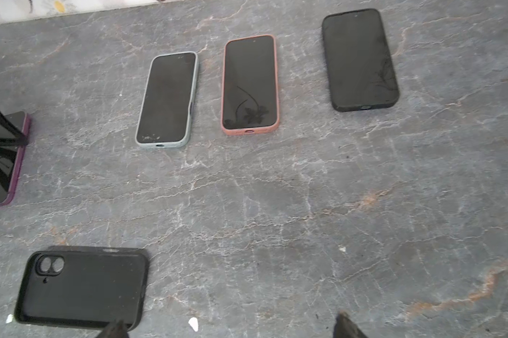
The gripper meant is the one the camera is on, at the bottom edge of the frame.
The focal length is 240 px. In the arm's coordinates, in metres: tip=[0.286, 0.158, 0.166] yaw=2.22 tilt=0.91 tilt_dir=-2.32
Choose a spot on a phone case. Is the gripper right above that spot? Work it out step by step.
Phone case: at (88, 295)
Going straight down, the gripper lands at: (260, 320)
Error right in the image ≈ -0.189 m
Error up in the image ≈ 0.023 m
Image right, in the arm's axes = (cos(yaw), sin(yaw)) = (cos(2.22), sin(2.22)) = (-0.605, 0.797)
Image up, in the arm's axes = (-sin(yaw), cos(yaw)) = (-0.797, -0.605)
Move = error right × image right + error up × image up = -0.189 × (-0.605, 0.797) + 0.023 × (-0.797, -0.605) = (0.096, -0.165) m
New position = tip + move = (0.286, 0.158) + (0.096, -0.165) = (0.382, -0.007) m
Length of the move = √(0.096² + (-0.165)²) = 0.191 m
Lined up (within 0.02 m)? 0.191 ≥ 0.02, so no
